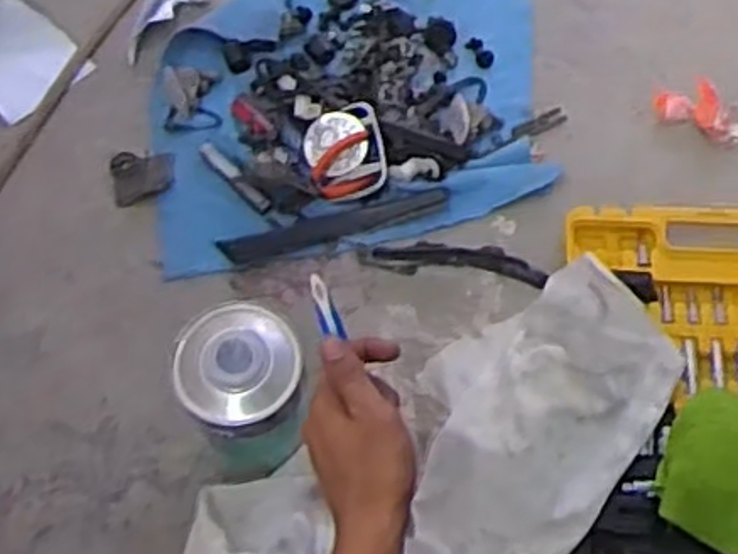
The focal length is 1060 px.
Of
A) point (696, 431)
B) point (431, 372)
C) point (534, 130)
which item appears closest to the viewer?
point (696, 431)

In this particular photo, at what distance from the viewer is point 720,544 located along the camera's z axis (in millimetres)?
845

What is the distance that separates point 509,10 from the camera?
1143mm

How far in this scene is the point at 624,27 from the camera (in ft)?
3.71

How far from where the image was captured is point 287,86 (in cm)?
109.4

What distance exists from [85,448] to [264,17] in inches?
19.47

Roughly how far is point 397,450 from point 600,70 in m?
0.61

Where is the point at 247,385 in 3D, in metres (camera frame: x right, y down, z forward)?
(-0.093, 0.083, 0.810)

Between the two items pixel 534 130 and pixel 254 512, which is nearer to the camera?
pixel 254 512

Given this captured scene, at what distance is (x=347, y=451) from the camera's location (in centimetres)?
65.4

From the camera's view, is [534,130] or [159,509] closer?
[159,509]

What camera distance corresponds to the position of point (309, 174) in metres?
1.04

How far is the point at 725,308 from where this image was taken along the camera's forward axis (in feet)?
3.19

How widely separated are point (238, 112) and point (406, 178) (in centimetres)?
19.0

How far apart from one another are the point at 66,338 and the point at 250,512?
0.877ft

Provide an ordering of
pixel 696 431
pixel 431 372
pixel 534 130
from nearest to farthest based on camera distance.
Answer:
pixel 696 431, pixel 431 372, pixel 534 130

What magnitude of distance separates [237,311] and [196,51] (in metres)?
0.39

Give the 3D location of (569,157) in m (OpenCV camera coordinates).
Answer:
(0.200, -0.118, 1.052)

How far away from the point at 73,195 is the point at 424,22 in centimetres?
41.1

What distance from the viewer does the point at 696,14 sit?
113.5 cm

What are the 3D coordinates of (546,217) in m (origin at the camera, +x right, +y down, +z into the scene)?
(0.173, -0.058, 1.032)

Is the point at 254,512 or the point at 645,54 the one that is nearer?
the point at 254,512

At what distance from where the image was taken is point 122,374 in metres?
0.98
